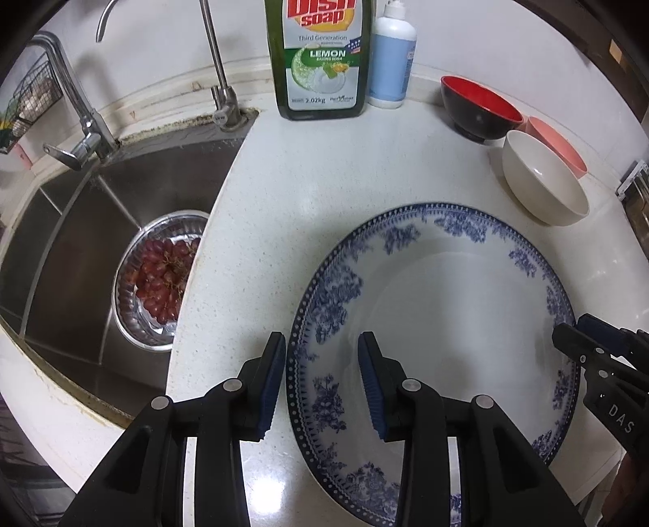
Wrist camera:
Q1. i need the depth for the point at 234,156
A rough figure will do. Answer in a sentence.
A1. The range from the camera to the point at 234,156 is 0.29 m.

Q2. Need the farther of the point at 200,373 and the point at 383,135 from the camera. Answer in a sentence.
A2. Ranking the point at 200,373 and the point at 383,135 by depth, the farther comes out as the point at 383,135.

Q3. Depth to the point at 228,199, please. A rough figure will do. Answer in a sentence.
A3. The range from the camera to the point at 228,199 is 0.20 m.

